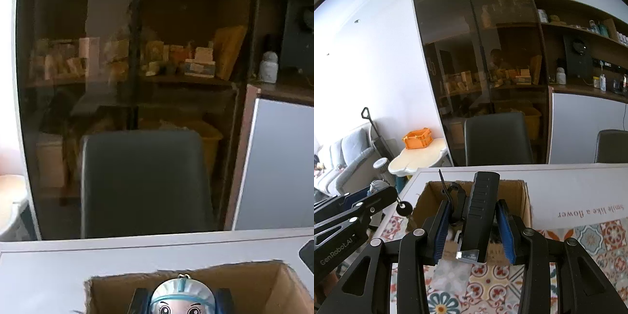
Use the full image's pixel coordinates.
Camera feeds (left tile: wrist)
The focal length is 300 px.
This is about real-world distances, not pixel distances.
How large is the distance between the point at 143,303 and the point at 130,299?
219mm

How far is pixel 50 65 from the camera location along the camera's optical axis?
39.78 inches

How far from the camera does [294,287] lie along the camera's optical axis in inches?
11.15

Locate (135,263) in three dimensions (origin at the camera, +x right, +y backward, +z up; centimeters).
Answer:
(-4.2, -51.6, -19.4)

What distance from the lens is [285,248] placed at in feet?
1.855

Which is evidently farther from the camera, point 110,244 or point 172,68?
point 172,68

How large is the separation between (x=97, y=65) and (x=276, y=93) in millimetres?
645

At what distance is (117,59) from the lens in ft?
3.401

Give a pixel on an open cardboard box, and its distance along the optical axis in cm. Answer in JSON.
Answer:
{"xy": [300, 304], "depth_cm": 26.8}

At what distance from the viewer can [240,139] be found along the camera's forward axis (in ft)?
3.650

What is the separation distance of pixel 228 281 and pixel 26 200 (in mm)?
1096

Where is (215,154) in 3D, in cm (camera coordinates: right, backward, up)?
(24.7, -124.2, 1.3)

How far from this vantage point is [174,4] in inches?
40.72

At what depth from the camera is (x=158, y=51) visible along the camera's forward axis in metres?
1.174

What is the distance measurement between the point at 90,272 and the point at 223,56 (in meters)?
0.926

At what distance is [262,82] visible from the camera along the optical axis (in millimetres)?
1126

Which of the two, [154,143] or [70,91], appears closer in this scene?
[154,143]

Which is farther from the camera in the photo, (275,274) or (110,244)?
(110,244)
